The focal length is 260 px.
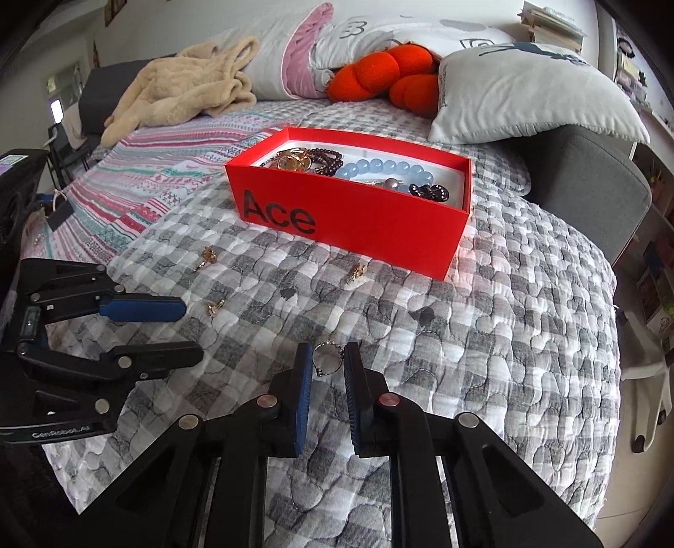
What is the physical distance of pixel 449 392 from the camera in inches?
4.66

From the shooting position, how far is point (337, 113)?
1.656 ft

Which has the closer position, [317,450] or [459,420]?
[459,420]

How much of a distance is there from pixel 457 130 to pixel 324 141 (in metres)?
0.268

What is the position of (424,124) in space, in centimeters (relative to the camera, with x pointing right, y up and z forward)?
(21.0, 35.6, 46.6)

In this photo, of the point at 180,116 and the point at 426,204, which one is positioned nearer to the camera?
the point at 426,204

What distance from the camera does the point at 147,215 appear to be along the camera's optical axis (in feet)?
1.051

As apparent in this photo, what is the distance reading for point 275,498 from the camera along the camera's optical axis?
3.41 inches

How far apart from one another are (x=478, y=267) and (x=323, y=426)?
157 millimetres

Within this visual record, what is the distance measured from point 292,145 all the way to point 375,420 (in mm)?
245

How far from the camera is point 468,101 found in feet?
0.932

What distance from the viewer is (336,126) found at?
424mm

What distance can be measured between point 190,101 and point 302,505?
0.954 meters

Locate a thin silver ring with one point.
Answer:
(326, 358)

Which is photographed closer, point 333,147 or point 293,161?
point 293,161

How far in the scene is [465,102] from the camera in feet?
0.943

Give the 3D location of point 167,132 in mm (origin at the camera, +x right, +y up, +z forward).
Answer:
(-549, 515, 640)

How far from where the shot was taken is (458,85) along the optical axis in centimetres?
29.0
